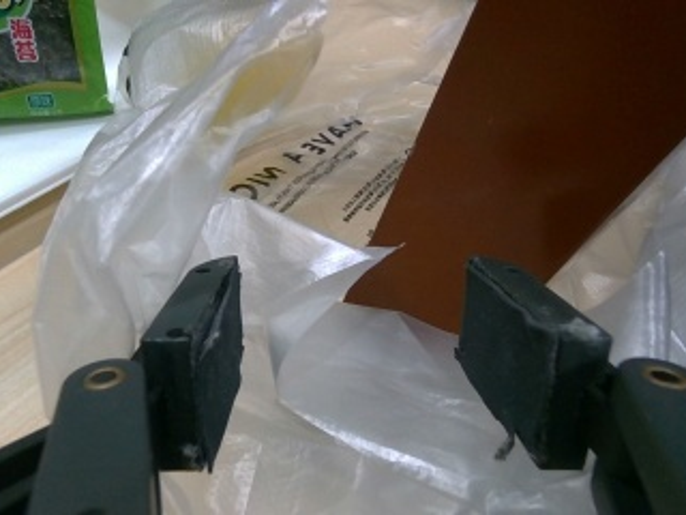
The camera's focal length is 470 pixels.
Query: Tell me the distance from the viewpoint to point (x=489, y=202). In centimetres, please. Format: JSON
Result: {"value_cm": 13.3}
Query: how far is point (x=474, y=37) from point (x=18, y=421) in real life
In centimetres, please. Format: JSON
Result: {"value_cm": 19.2}
Query: Which would the camera see as farther away: point (x=541, y=310) or point (x=371, y=368)? Format: JSON
Result: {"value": "point (x=371, y=368)"}
Query: Which is nearer to the camera, would you say: point (x=474, y=37) or point (x=18, y=421)? Format: JSON
Result: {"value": "point (x=474, y=37)"}
